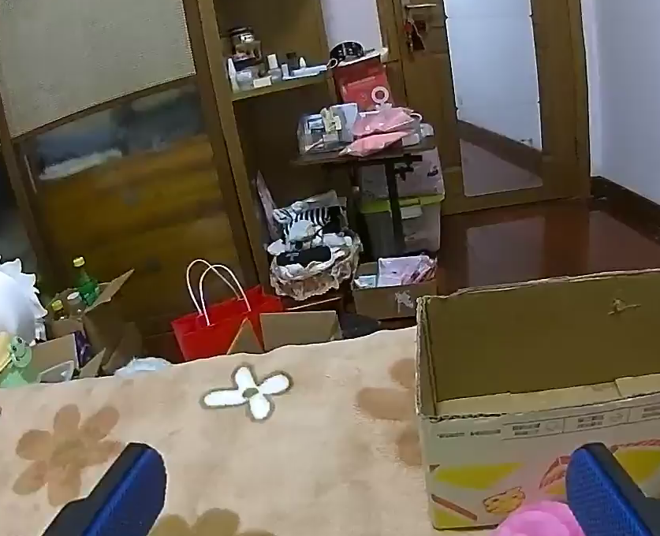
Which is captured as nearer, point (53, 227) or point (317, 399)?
point (317, 399)

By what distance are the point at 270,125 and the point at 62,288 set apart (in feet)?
2.944

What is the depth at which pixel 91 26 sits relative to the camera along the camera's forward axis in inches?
45.34

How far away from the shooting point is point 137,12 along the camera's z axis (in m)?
1.154

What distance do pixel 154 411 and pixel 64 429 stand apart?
119 mm

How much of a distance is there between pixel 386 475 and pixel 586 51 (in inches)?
86.27

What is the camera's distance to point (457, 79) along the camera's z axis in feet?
6.350

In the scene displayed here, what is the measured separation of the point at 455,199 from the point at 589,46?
985mm

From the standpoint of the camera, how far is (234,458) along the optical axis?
406 mm

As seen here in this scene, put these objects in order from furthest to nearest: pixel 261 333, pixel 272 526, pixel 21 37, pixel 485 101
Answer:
pixel 485 101 > pixel 21 37 > pixel 261 333 > pixel 272 526

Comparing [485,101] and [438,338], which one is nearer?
[438,338]

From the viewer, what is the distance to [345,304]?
1.390 meters

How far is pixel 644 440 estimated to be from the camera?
0.772ft

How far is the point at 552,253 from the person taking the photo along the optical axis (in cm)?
167.4

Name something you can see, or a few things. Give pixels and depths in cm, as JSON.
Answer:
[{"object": "red bag", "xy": [216, 323], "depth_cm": 98.3}, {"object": "open cardboard box", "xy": [594, 418], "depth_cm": 23.2}]

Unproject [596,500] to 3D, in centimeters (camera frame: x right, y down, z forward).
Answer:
(5.5, 4.8, 8.2)

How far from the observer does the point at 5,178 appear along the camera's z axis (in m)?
1.356

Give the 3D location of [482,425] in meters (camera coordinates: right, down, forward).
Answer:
(0.082, 0.085, 0.245)
